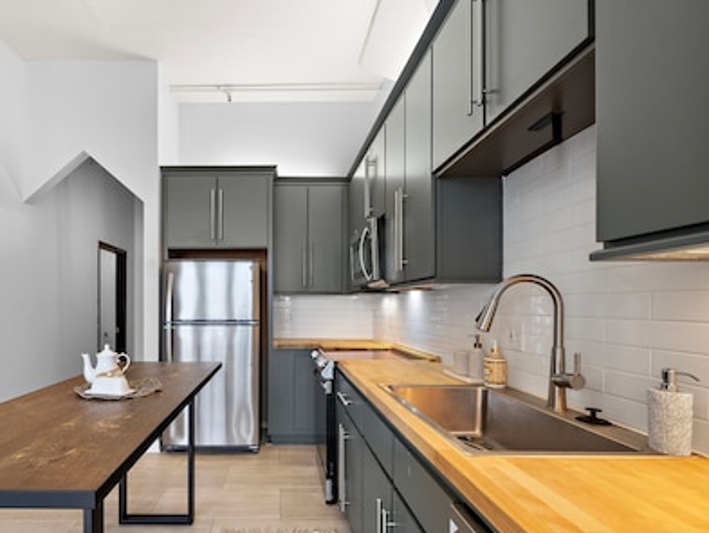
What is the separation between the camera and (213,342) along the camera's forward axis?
459 cm

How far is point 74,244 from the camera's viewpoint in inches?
217

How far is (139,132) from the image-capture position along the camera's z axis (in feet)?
15.3

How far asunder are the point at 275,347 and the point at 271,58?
244 centimetres

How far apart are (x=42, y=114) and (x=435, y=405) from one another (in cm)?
420

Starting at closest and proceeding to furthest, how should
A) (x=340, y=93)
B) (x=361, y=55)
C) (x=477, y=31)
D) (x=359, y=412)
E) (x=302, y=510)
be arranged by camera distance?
(x=477, y=31) < (x=359, y=412) < (x=302, y=510) < (x=361, y=55) < (x=340, y=93)

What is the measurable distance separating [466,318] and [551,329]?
3.08ft

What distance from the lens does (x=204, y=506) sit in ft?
10.9

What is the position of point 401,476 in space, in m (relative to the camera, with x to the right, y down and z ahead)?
(0.13, 0.61, 1.62)

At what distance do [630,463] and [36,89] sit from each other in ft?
16.6

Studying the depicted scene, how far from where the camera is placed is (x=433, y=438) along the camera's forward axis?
141 cm

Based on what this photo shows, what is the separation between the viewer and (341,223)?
5263 millimetres

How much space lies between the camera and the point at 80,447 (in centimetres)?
132

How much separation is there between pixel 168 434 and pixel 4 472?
3.63 metres

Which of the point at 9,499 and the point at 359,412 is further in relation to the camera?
the point at 359,412

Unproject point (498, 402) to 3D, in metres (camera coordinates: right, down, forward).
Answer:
(0.53, 0.52, 2.17)

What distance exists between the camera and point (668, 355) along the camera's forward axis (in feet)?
4.85

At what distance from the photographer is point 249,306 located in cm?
468

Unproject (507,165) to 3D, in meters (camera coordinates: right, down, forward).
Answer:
(0.60, -0.40, 2.38)

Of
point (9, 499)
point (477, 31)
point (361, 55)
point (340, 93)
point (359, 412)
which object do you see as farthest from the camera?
point (340, 93)

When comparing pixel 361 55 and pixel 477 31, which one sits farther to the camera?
pixel 361 55

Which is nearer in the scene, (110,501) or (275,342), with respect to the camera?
(110,501)

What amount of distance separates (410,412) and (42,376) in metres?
4.30
